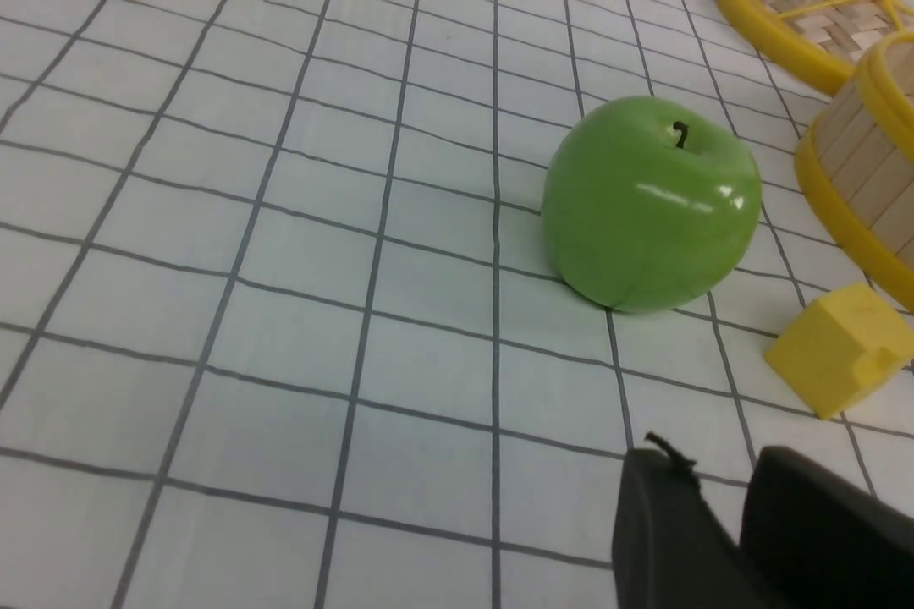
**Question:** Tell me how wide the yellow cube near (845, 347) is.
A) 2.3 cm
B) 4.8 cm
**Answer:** B)

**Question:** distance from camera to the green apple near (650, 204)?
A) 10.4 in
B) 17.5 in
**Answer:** A)

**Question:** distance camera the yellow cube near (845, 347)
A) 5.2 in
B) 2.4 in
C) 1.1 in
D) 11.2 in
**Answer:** D)

